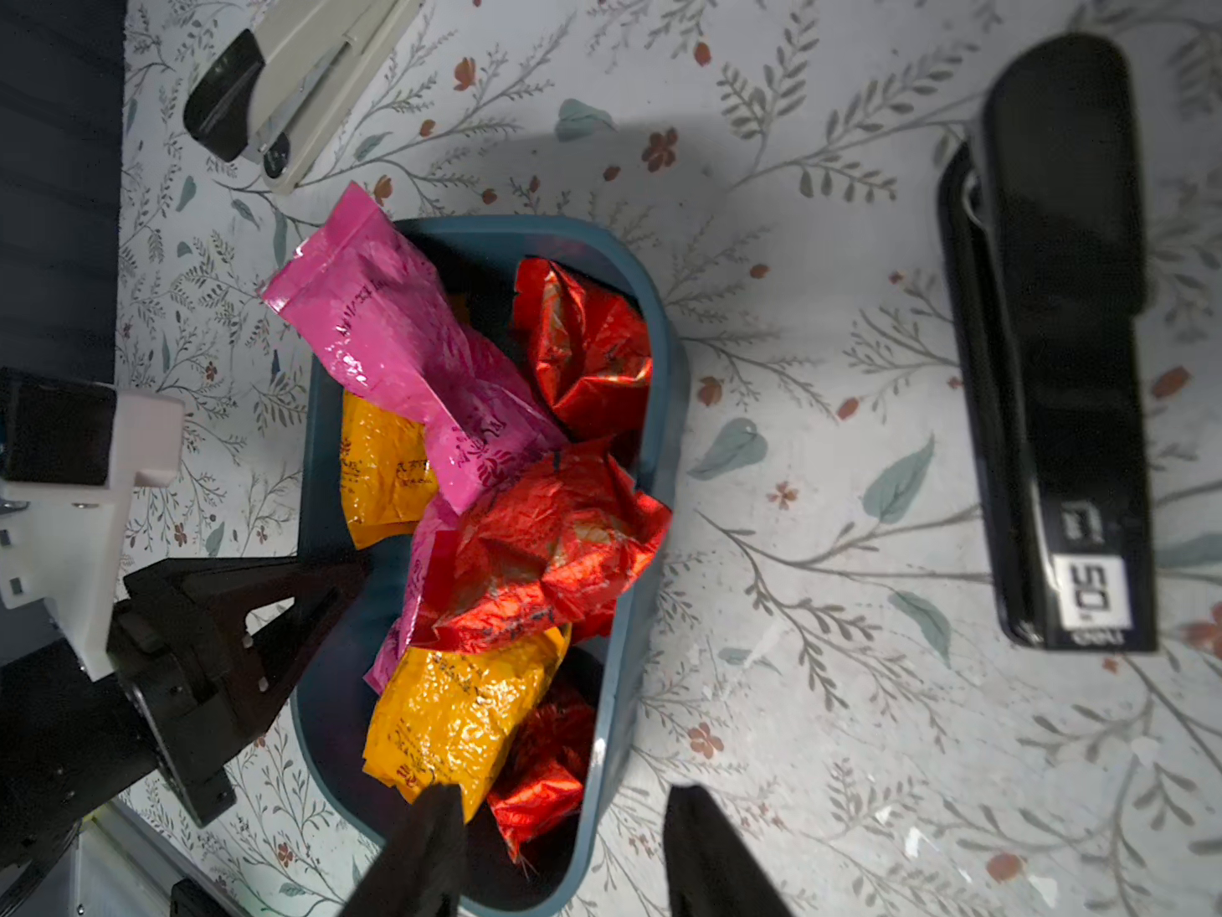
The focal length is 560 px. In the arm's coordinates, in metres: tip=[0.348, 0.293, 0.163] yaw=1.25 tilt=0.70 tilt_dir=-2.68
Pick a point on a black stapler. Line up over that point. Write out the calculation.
Black stapler: pixel (1049, 349)
Where the gripper would land: (765, 635)
Gap right in the image ~ 0.080 m
Gap up in the image ~ 0.087 m
Image right, in the arm's axes = (cos(yaw), sin(yaw)) = (cos(1.25), sin(1.25)) = (0.315, 0.949)
Image up, in the arm's axes = (-sin(yaw), cos(yaw)) = (-0.949, 0.315)
Move = gap right * image right + gap up * image up = 0.080 * (0.315, 0.949) + 0.087 * (-0.949, 0.315) = (-0.057, 0.103) m
New position = tip + move = (0.348, 0.293) + (-0.057, 0.103) = (0.291, 0.396) m
Length of the move = sqrt((-0.057)**2 + 0.103**2) = 0.118 m
Lined up before the move (within 0.02 m)? 0.118 >= 0.02, so no
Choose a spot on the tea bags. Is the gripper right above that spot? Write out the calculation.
Tea bags: pixel (483, 522)
Where the gripper would land: (765, 635)
Gap right in the image ~ -0.079 m
Gap up in the image ~ 0.042 m
Image right, in the arm's axes = (cos(yaw), sin(yaw)) = (cos(1.25), sin(1.25)) = (0.315, 0.949)
Image up, in the arm's axes = (-sin(yaw), cos(yaw)) = (-0.949, 0.315)
Move = gap right * image right + gap up * image up = -0.079 * (0.315, 0.949) + 0.042 * (-0.949, 0.315) = (-0.065, -0.062) m
New position = tip + move = (0.348, 0.293) + (-0.065, -0.062) = (0.283, 0.231) m
Length of the move = sqrt((-0.065)**2 + (-0.062)**2) = 0.090 m
Lined up (within 0.02 m)? 0.090 >= 0.02, so no
